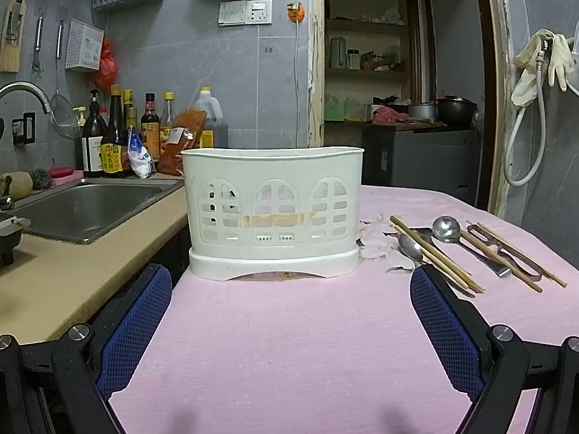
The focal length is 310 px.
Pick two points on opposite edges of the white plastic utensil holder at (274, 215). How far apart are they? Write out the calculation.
Physical span: about 17.6 cm
Edges: (187, 215), (359, 212)
Apparent span = sqrt((359 - 187)^2 + (215 - 212)^2) = 172 px
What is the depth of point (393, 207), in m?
0.540
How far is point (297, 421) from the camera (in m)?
0.130
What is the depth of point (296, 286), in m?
0.287
